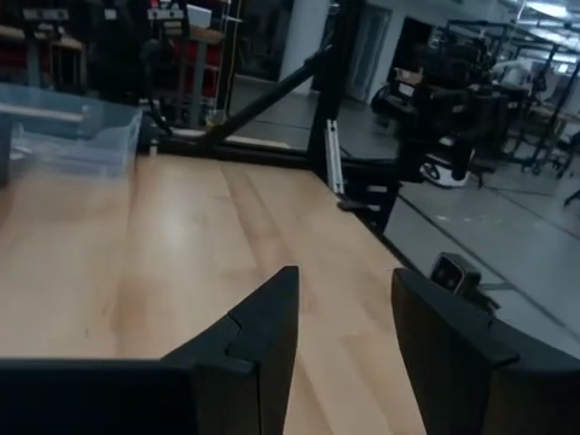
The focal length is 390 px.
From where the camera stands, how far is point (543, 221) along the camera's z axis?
136.40 inches

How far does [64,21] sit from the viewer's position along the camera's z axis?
47.1 centimetres

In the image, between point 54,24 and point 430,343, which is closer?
point 430,343

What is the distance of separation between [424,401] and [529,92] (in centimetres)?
505.7

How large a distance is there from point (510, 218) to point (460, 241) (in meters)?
1.08

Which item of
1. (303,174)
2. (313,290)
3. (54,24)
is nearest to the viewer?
(313,290)

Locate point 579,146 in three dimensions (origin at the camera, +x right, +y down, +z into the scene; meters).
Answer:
(3.144, -0.770, 4.012)

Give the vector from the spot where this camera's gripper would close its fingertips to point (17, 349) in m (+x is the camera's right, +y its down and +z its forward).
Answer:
(-0.206, 0.072, 0.173)

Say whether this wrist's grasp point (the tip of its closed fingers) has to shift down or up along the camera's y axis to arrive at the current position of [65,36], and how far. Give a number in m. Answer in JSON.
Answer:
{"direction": "up", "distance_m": 0.235}

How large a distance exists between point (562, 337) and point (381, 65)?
3.70m

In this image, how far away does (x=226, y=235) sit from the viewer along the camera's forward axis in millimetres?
489

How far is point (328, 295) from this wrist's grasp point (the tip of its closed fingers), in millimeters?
315

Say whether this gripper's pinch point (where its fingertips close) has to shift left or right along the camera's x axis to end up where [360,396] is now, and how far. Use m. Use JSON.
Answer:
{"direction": "right", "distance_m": 0.038}

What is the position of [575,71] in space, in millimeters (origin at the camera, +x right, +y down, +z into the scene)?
(3101, -1583, 4013)

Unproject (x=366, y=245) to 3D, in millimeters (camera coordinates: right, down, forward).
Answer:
(108, 40, 541)

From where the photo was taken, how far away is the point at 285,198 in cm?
63.2

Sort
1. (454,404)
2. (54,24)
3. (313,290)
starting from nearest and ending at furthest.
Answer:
(454,404)
(313,290)
(54,24)

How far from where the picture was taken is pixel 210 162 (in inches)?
28.02

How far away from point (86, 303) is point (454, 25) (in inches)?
199.28

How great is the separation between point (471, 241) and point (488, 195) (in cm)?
138.2

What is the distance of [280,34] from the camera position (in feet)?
16.64

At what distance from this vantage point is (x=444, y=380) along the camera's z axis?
72 millimetres

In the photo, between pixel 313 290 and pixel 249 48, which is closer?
pixel 313 290

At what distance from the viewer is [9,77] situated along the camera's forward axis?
2.93 metres

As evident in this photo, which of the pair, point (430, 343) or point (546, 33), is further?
point (546, 33)

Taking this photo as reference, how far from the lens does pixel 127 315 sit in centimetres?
33.1

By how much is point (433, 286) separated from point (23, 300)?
344 millimetres
